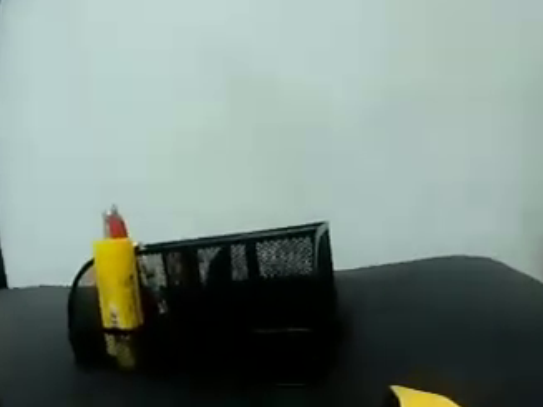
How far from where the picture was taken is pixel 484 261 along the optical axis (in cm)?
48.9

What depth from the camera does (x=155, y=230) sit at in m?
0.707

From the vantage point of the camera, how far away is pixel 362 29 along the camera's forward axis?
1.939 feet

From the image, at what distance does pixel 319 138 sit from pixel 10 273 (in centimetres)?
95.9

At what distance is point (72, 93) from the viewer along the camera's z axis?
0.762m

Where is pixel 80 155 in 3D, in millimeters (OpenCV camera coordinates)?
(-453, -125, 756)

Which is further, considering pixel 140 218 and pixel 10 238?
pixel 10 238

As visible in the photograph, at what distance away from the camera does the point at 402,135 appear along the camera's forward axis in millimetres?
582

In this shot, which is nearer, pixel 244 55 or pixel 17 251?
pixel 244 55

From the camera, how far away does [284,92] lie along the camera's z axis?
63.6 cm

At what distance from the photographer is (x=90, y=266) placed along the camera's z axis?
0.304 meters

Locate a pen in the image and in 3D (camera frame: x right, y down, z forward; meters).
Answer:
[113,223], at (-0.156, 0.019, 0.324)

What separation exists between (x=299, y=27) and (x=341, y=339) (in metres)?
0.597

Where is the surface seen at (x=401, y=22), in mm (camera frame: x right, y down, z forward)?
(258, -336, 570)

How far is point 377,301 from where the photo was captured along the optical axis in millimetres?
281

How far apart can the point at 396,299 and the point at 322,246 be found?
8.0cm

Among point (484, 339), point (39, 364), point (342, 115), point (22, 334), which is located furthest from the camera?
point (342, 115)

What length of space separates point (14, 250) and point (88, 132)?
0.459 meters

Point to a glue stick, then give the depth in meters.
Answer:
[115,283], 0.264 meters
